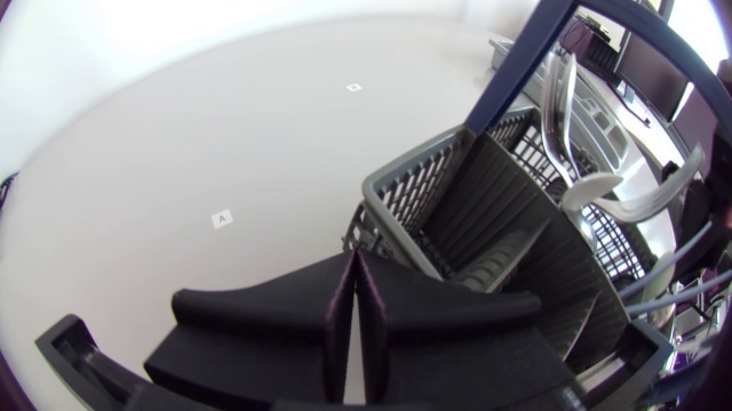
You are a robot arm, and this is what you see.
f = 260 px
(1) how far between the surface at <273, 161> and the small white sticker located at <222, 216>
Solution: ~0.074 m.
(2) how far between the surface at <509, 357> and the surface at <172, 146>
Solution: ~0.328 m.
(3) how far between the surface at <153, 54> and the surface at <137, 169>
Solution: ~0.279 m.
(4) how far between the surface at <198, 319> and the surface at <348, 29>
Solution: ~0.554 m.
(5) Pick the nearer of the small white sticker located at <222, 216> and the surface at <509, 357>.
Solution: The surface at <509, 357>.
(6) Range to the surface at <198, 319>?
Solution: ~0.039 m.
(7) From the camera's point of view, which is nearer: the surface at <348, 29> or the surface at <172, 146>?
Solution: The surface at <172, 146>.
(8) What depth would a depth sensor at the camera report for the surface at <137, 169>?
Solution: ~0.220 m.
